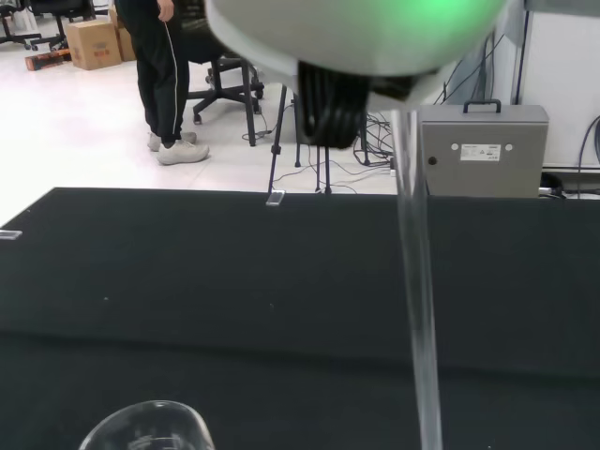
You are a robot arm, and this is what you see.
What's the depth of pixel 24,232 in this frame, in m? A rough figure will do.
Roughly 0.7 meters.
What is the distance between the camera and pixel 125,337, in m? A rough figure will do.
Maybe 0.5 meters.
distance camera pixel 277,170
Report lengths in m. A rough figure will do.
About 2.8 meters from the camera.
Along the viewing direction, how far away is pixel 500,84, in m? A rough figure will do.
It's 2.5 meters away.
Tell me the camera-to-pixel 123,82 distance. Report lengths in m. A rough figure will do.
Approximately 4.6 meters.
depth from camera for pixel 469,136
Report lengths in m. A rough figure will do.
Somewhere near 2.1 meters.
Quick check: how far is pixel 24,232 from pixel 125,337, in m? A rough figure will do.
My estimate is 0.3 meters.
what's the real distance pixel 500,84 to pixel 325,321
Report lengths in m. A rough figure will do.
That's roughly 2.2 meters.
